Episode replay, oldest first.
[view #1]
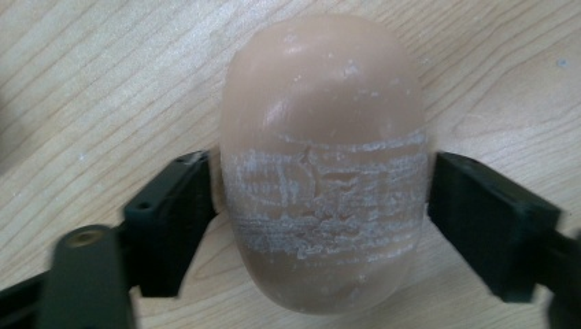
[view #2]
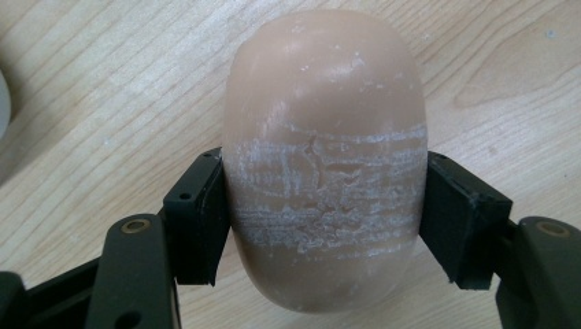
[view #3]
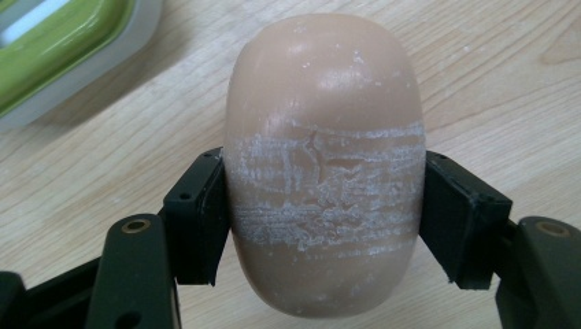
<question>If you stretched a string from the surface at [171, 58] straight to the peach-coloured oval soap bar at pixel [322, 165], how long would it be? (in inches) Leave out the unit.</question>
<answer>3.6</answer>
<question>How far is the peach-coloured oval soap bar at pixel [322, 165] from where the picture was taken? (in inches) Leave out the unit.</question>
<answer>2.6</answer>
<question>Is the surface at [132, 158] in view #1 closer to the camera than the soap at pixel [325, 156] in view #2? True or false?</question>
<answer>False.</answer>
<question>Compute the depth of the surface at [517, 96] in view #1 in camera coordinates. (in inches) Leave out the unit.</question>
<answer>3.6</answer>
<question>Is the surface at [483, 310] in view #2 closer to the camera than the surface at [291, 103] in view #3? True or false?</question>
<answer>False.</answer>
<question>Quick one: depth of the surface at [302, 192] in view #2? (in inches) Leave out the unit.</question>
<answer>2.6</answer>
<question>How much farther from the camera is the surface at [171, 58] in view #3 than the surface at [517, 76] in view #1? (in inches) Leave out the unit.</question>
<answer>1.2</answer>
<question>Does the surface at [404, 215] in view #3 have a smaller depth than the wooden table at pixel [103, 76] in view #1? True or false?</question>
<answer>True.</answer>
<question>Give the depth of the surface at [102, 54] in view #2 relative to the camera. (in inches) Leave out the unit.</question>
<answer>4.0</answer>
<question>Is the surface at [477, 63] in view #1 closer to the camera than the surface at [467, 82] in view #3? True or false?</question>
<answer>True.</answer>
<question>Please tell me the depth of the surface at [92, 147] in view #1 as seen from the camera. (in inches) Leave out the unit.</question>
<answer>4.1</answer>
